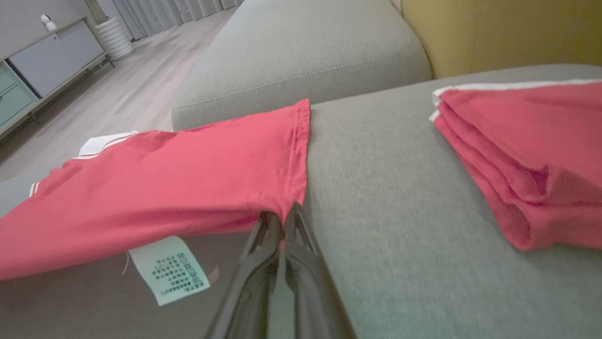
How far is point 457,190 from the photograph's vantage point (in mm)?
208

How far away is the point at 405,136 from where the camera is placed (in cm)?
26.8

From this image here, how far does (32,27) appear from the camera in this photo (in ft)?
7.34

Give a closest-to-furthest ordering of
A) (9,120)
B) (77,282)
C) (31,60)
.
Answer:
(77,282) < (9,120) < (31,60)

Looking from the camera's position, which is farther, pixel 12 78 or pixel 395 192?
pixel 12 78

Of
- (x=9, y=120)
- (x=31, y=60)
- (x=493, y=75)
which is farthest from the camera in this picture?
(x=31, y=60)

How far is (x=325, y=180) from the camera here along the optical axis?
0.24m

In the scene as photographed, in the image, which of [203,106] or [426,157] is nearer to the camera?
[426,157]

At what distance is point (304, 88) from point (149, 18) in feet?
12.77

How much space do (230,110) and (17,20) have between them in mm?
2946

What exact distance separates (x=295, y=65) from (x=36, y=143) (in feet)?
6.89

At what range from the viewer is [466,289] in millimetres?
157

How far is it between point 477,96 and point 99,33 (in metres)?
3.41

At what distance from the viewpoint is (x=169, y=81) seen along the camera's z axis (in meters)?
1.88

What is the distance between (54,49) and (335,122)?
2826mm

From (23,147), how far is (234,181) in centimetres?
236.3

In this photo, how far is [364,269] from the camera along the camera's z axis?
176 millimetres

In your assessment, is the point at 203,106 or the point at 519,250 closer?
the point at 519,250

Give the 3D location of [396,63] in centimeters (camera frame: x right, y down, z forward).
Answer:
(17.3, -19.1, 52.8)

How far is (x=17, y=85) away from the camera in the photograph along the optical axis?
69.44 inches

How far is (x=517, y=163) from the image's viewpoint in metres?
0.17

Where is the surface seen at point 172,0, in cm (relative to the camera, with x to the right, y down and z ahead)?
(-155.0, -204.4, 331.9)

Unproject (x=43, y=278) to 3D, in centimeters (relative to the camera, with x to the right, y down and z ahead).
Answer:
(-23.8, 10.0, 22.5)
